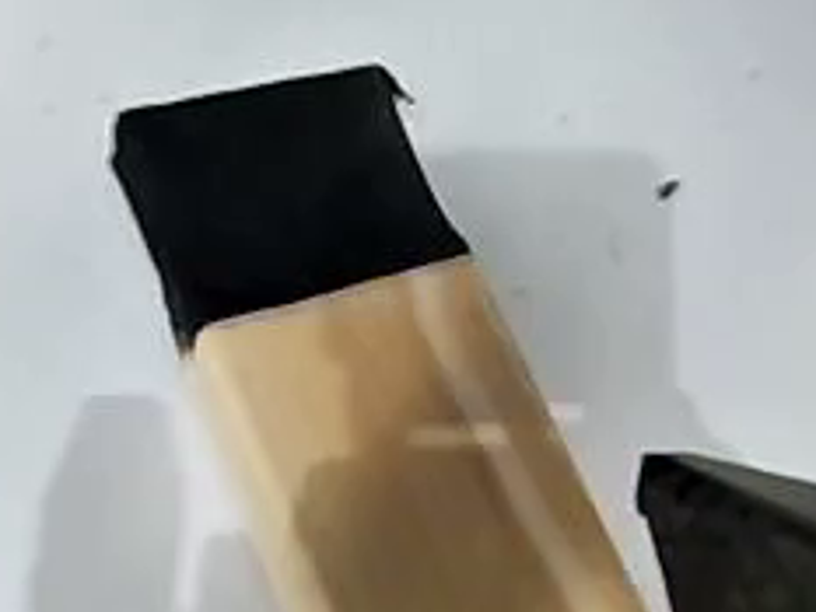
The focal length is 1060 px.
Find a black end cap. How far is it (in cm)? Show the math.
Position in the image: (267, 194)
Edges: (137, 233), (410, 145)
Span in pixels = √((410 − 137)² + (233 − 145)²) = 287 px
Physical span ≈ 4.1 cm
Distance from the camera = focal length × physical span ÷ span in pixels = 1060 × 4.1 ÷ 287 = 15.1 cm
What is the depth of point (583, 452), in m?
0.146
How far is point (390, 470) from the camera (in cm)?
12.4
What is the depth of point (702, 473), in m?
0.094
